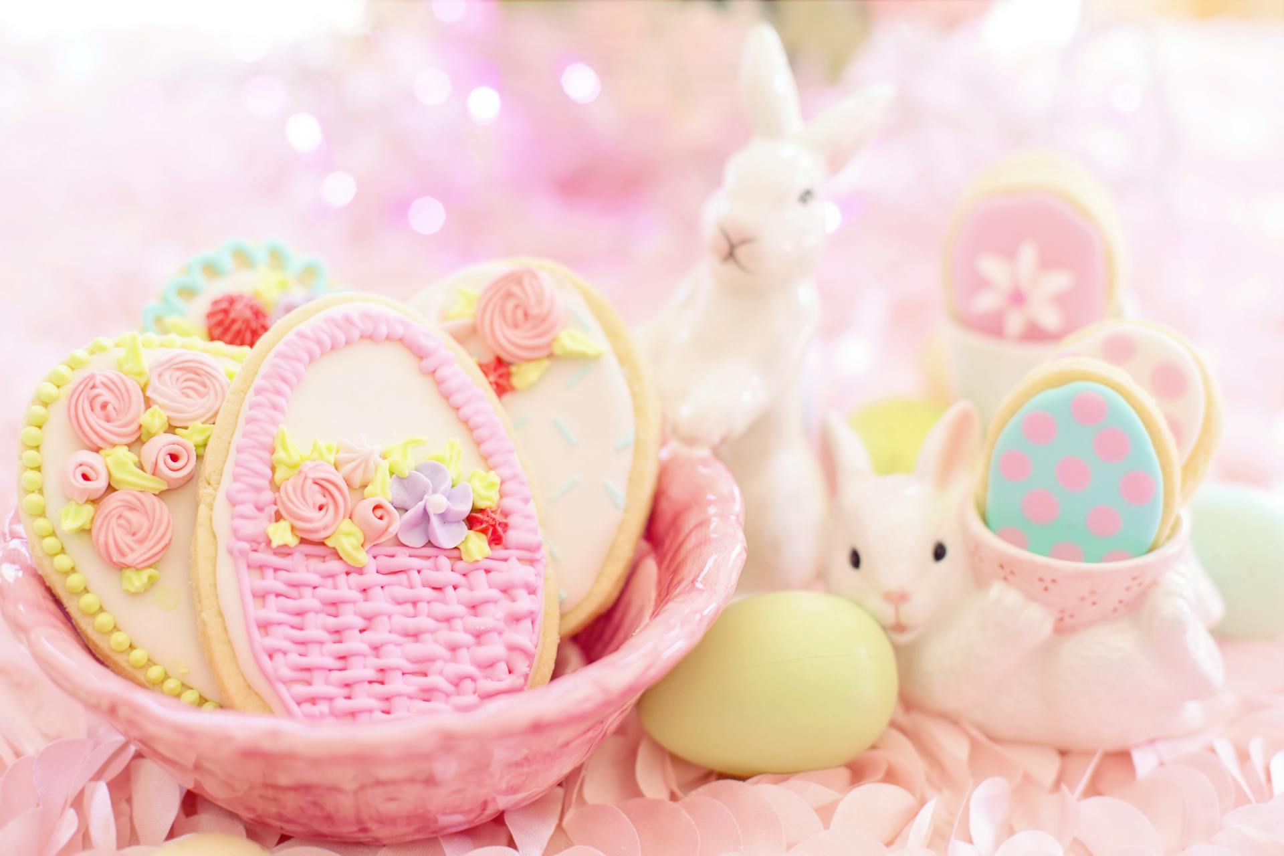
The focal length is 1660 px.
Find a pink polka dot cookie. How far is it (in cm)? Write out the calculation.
Pixel: (1081, 465)
Opposite edges: (1038, 370), (1123, 560)
Span in pixels = √((1123 − 1038)² + (560 − 370)²) = 208 px
True span ≈ 5.2 cm
Distance from the camera = focal length × true span ÷ span in pixels = 1660 × 5.2 ÷ 208 = 41.5 cm
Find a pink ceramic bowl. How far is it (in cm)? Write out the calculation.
Pixel: (1071, 579)
Opposite edges: (971, 561), (1171, 569)
Span in pixels = √((1171 − 971)² + (569 − 561)²) = 200 px
True span ≈ 5.2 cm
Distance from the camera = focal length × true span ÷ span in pixels = 1660 × 5.2 ÷ 200 = 43.2 cm
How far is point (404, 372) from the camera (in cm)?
41.4
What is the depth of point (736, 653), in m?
0.428
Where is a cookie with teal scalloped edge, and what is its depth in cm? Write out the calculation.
Pixel: (237, 291)
Opposite edges: (143, 318), (325, 267)
Span in pixels = √((325 − 143)² + (318 − 267)²) = 189 px
True span ≈ 5.2 cm
Distance from the camera = focal length × true span ÷ span in pixels = 1660 × 5.2 ÷ 189 = 45.7 cm
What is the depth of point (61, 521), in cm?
38.7
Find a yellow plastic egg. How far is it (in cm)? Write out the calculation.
Pixel: (777, 687)
Opposite edges: (646, 725), (893, 653)
Span in pixels = √((893 − 646)² + (725 − 653)²) = 257 px
True span ≈ 6.6 cm
Distance from the camera = focal length × true span ÷ span in pixels = 1660 × 6.6 ÷ 257 = 42.6 cm
